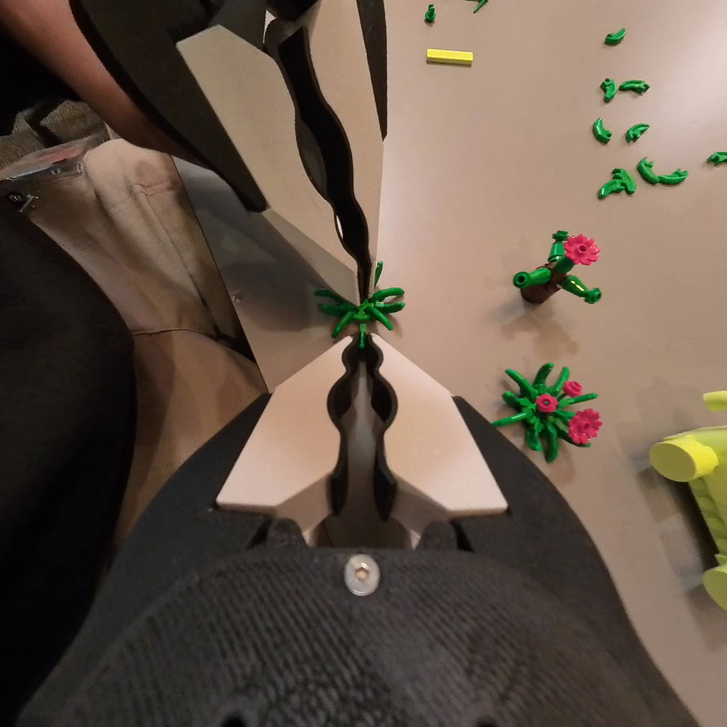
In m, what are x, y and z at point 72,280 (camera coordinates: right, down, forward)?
(-0.135, -0.039, 0.141)

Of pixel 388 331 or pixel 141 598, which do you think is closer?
pixel 141 598

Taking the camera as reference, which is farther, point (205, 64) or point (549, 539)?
point (205, 64)

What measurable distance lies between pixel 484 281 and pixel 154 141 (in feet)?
0.511

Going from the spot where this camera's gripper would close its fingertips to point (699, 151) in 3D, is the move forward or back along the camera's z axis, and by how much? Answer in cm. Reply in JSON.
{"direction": "forward", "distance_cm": 4.4}

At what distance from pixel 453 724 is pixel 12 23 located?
0.191 meters

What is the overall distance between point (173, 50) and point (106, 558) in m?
0.205

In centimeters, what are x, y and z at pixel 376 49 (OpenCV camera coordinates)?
(0.5, -11.0, 10.7)

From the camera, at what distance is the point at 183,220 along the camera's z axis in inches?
8.75

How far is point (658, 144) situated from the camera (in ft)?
0.649

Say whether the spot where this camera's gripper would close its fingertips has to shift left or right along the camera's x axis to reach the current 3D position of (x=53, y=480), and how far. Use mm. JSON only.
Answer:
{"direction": "left", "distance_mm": 114}

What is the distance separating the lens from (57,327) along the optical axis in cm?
12.7

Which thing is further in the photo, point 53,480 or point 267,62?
point 53,480

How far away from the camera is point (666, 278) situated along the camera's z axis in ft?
0.561

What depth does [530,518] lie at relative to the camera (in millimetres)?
62

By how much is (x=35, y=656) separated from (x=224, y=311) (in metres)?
0.204

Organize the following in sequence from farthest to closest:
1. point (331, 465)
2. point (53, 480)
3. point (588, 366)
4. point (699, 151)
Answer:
1. point (699, 151)
2. point (588, 366)
3. point (53, 480)
4. point (331, 465)

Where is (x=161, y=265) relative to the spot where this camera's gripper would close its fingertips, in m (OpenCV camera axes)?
(-0.145, -0.056, 0.066)

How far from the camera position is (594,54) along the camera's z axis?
21.9 cm

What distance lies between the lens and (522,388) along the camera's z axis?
0.479 ft

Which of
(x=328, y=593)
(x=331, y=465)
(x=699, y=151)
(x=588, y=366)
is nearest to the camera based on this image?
(x=328, y=593)

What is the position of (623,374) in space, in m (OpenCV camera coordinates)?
(0.132, 0.006, 0.155)

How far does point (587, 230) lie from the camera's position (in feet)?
0.586

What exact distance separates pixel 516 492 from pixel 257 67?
0.426 feet

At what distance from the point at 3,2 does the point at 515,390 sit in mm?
222

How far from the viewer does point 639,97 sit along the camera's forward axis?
0.209 m

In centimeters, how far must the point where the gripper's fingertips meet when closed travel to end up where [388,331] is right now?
1.5
